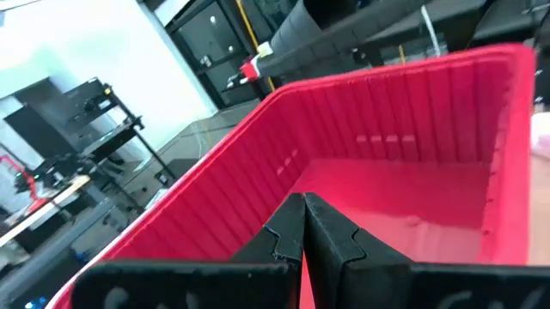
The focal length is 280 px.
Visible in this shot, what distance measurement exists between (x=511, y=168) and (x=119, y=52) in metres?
5.15

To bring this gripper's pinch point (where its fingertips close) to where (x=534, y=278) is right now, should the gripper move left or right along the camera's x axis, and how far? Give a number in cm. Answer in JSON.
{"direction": "right", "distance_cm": 2.2}

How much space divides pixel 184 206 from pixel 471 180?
482 mm

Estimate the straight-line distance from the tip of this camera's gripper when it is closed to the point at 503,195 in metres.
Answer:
0.19

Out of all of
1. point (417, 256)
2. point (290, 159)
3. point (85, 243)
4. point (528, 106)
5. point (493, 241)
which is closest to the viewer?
point (493, 241)

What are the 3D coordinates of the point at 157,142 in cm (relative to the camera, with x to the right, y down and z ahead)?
(-206.6, -26.8, 477.9)

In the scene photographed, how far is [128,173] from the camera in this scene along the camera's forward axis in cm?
397.0

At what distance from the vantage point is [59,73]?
11.742 feet

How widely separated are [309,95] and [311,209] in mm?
538

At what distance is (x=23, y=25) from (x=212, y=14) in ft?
8.26

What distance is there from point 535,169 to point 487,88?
16.2cm

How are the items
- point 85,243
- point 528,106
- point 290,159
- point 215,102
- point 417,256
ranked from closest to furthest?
point 528,106 → point 417,256 → point 290,159 → point 85,243 → point 215,102

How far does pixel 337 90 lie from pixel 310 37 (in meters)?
0.25

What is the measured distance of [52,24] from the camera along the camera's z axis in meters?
3.55

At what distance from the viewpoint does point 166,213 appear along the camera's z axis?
437 millimetres

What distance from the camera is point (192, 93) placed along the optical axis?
17.603 feet

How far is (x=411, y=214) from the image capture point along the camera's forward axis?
46.7 centimetres

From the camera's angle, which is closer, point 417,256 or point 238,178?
point 417,256

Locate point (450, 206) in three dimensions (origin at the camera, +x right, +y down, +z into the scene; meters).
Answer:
(0.279, 0.079, 0.445)

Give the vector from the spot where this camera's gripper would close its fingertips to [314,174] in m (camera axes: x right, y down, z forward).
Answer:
(0.079, 0.022, 0.560)

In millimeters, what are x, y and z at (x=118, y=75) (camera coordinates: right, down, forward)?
(-2472, -1280, 4279)

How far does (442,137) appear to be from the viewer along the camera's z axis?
0.49 meters

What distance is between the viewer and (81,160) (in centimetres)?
287.0

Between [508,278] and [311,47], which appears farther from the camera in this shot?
[311,47]

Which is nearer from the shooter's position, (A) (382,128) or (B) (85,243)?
(A) (382,128)

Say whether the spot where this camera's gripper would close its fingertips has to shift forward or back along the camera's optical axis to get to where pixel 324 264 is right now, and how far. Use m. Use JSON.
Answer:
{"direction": "back", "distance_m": 0.036}

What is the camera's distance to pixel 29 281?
6.941ft
